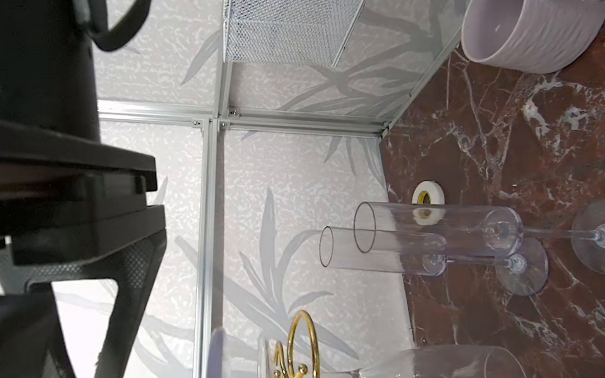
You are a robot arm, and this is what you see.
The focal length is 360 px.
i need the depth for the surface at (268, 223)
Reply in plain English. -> Roughly 0.781 m.
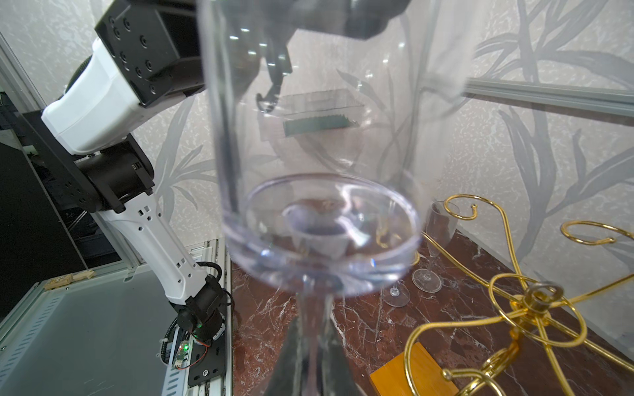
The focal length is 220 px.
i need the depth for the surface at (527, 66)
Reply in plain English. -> Roughly 0.490 m.
